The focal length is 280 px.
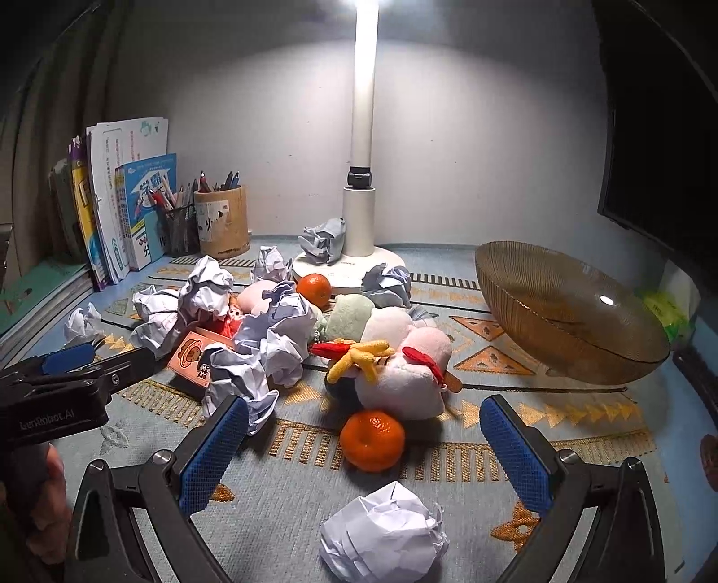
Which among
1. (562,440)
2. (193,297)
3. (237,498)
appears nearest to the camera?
(237,498)

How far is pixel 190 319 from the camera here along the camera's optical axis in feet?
0.726

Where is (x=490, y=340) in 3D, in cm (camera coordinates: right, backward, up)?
(13.9, -27.7, -2.4)

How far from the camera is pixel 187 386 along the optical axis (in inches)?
7.91

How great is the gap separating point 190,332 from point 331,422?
150 mm

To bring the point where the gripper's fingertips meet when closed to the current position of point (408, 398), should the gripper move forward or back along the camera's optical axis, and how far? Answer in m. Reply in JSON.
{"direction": "forward", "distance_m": 0.025}

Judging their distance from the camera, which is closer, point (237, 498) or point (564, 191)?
point (237, 498)

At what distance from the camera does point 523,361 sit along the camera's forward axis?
0.813 ft

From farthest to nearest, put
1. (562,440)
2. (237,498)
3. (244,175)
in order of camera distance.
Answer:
(244,175) → (562,440) → (237,498)

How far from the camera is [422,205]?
16.82 inches

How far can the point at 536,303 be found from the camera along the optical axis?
34.4cm

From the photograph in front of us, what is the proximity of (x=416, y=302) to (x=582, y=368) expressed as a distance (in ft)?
0.682

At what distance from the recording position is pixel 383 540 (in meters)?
0.083

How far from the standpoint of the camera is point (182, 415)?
0.174m

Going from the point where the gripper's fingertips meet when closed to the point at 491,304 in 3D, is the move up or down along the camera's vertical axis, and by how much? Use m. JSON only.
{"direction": "up", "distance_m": 0.049}

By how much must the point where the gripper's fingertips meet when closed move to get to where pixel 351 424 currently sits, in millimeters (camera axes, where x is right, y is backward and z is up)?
(-7, -24, -26)

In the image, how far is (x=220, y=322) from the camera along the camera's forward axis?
23.9 centimetres

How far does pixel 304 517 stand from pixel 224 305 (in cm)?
19.4

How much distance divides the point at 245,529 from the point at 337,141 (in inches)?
19.56

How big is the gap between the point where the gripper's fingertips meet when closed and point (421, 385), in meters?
0.039

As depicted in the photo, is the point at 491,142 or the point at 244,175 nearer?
the point at 491,142

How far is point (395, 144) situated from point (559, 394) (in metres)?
0.412

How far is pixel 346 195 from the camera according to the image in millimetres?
363

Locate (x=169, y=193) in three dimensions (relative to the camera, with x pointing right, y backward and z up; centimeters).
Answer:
(-37.1, -39.8, 23.9)

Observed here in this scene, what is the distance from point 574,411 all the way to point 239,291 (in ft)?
1.335

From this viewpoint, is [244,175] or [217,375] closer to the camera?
[217,375]

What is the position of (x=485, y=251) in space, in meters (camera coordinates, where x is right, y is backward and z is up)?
(0.157, -0.320, 0.084)
